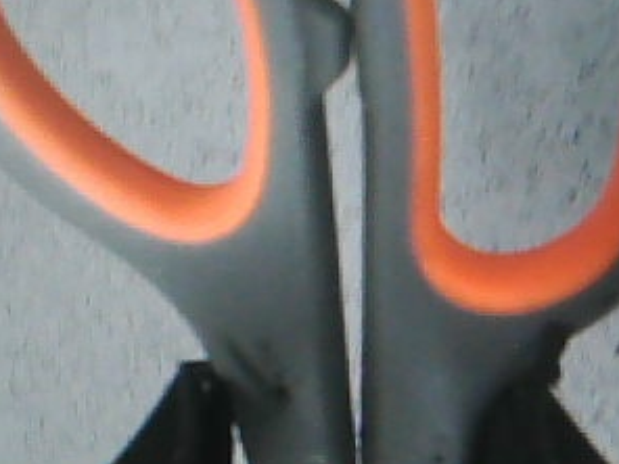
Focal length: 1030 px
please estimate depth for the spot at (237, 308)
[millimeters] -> Roughly 104 mm from the viewpoint.
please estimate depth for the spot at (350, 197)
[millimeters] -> Roughly 330 mm from the viewpoint.
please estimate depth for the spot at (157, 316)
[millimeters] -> Roughly 404 mm from the viewpoint.
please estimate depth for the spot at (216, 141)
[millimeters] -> Roughly 369 mm from the viewpoint.
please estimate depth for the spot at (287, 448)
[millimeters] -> Roughly 110 mm from the viewpoint.
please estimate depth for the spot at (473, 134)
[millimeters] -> Roughly 303 mm from the viewpoint.
